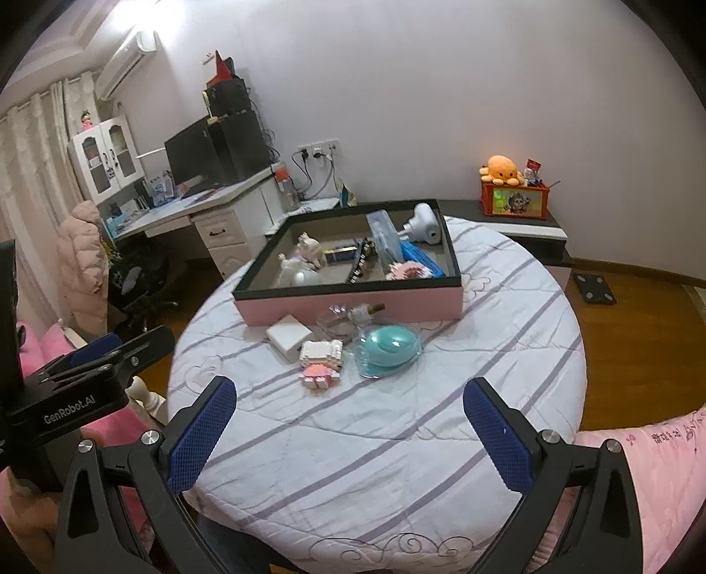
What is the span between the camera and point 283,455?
210mm

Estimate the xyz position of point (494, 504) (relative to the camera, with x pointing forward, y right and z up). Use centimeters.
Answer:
(13.8, 10.9, -15.0)

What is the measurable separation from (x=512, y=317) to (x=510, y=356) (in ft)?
0.185

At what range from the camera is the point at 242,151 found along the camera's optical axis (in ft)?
3.842

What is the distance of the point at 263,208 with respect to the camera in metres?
1.322

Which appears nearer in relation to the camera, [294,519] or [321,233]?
[294,519]

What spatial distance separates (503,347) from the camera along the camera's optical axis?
0.806 ft

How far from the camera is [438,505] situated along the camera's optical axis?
15.2 centimetres

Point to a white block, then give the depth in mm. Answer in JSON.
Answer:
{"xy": [289, 336], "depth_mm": 300}

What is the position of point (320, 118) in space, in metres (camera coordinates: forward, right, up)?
(1.204, -0.147, 0.980)

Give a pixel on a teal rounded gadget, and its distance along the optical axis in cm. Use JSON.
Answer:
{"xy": [390, 349], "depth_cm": 25.2}

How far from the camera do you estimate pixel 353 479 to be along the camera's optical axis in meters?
0.184

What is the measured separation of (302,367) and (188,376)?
6.45 inches

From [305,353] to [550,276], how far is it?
0.346 metres

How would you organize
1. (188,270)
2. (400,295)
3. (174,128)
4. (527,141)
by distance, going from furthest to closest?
(188,270) > (174,128) > (527,141) > (400,295)

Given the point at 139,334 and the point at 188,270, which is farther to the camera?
the point at 188,270

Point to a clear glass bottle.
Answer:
(348,314)

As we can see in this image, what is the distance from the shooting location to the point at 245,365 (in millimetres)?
303

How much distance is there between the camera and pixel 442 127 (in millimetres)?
1073

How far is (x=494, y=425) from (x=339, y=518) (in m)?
0.158
